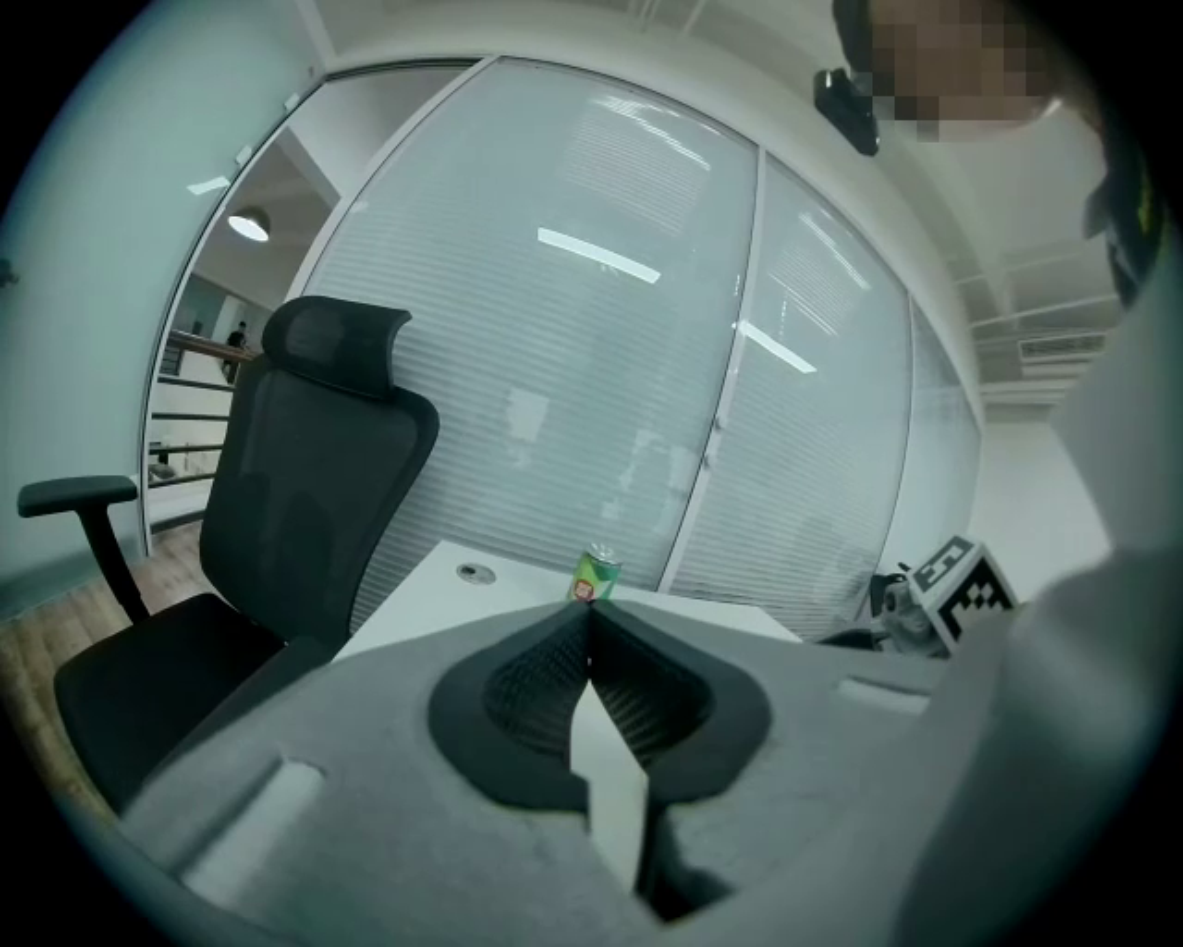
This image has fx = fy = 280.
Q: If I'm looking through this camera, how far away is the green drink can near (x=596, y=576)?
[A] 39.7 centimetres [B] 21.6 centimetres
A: A
